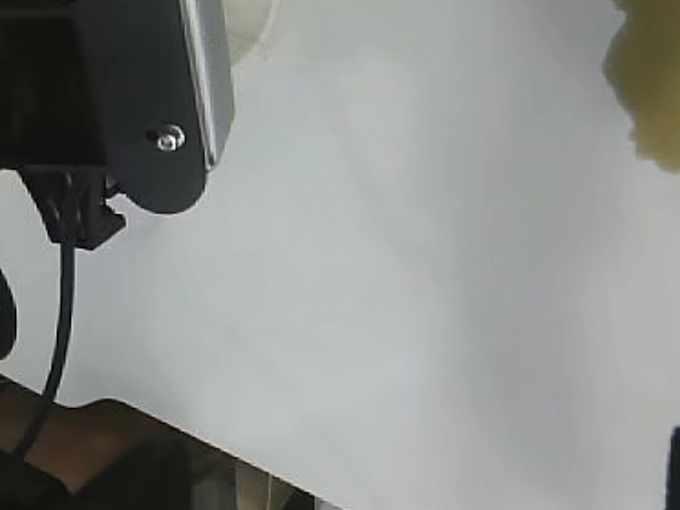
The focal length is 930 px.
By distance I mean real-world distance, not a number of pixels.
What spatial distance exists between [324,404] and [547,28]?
203mm

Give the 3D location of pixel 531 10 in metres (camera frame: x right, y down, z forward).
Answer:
(0.065, -0.083, 0.315)

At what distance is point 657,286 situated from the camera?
1.039 ft

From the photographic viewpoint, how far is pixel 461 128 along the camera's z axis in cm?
34.4

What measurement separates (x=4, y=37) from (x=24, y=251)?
1.106 ft

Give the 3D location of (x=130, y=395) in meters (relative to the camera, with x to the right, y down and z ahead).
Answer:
(-0.114, 0.077, 0.521)

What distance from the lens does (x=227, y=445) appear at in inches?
19.08

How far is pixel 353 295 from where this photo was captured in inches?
15.75

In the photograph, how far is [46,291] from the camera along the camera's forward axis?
1.761 feet

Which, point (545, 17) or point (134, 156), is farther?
point (545, 17)

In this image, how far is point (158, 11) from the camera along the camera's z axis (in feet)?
0.65

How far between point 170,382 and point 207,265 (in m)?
0.08

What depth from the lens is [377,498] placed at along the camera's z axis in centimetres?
42.9

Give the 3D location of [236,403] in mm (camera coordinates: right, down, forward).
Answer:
(-51, 73, 468)

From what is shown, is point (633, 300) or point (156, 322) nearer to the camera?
point (633, 300)

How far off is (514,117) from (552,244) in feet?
0.16

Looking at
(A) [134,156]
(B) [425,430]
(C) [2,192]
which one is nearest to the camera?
(A) [134,156]

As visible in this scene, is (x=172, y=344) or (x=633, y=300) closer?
(x=633, y=300)

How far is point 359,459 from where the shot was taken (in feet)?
1.41

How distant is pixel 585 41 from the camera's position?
1.006 ft

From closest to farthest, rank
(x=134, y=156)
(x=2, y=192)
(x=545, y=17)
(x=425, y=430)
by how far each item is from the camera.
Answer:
(x=134, y=156), (x=545, y=17), (x=425, y=430), (x=2, y=192)

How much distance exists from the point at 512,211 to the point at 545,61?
0.06 meters
